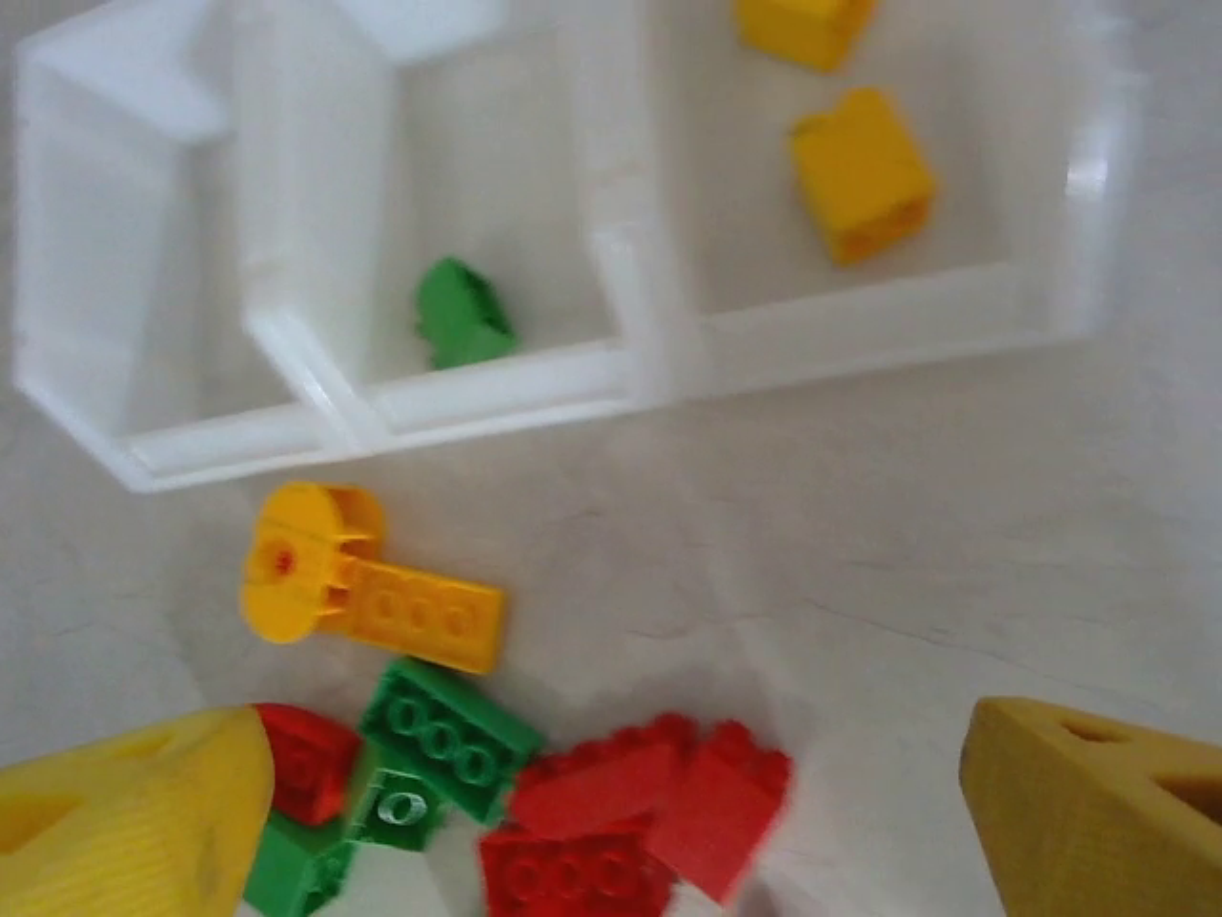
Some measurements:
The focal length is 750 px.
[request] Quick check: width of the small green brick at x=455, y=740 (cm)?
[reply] around 4 centimeters
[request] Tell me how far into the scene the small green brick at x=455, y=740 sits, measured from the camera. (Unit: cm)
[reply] around 27 centimeters
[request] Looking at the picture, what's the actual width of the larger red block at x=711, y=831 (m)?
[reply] around 0.03 meters
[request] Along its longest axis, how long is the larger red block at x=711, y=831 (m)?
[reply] around 0.05 meters
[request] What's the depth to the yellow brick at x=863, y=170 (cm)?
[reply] around 23 centimeters
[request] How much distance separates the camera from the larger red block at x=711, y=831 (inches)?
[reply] around 9 inches
